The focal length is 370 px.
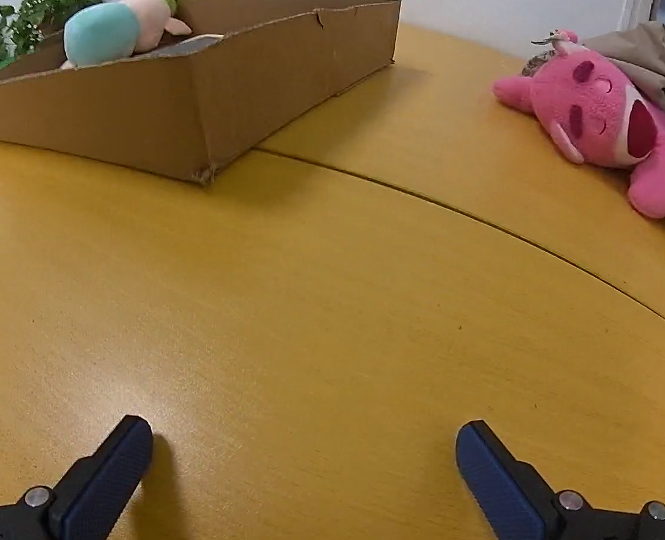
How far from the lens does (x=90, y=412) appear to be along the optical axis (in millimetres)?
106

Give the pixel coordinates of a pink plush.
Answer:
(603, 121)

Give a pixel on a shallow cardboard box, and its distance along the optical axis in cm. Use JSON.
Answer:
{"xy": [158, 115], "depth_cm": 16.7}

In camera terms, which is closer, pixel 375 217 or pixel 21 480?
pixel 21 480

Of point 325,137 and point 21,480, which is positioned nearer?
point 21,480

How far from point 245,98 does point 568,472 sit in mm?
242

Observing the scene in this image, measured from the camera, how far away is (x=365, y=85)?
33.7cm

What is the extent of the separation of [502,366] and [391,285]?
6.0cm

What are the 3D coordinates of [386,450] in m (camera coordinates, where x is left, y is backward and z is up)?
(-0.019, -0.110, -0.060)

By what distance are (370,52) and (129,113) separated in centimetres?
26.5

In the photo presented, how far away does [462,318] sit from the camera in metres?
0.151

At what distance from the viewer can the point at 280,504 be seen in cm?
9.5

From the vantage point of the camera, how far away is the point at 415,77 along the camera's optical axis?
381 mm

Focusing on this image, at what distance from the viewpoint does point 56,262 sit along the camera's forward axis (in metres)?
0.154

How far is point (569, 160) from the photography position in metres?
0.286

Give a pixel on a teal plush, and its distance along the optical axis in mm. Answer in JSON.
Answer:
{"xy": [99, 36], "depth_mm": 327}

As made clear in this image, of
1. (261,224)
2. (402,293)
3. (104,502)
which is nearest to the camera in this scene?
(104,502)

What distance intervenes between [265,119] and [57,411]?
0.662 ft

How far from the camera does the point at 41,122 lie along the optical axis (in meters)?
0.208

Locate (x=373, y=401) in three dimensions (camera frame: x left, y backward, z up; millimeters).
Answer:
(-15, -122, -46)
